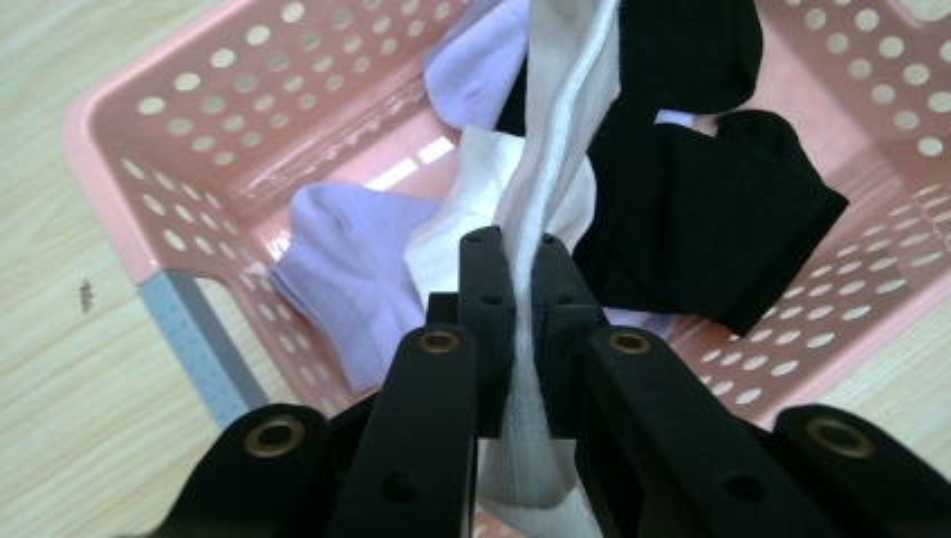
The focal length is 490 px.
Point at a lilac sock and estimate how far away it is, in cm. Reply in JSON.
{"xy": [342, 279], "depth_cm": 22.4}
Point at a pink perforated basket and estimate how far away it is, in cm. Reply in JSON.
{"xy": [272, 104], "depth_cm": 20.7}
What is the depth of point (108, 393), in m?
0.228
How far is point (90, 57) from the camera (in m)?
0.250
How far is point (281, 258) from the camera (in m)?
0.225
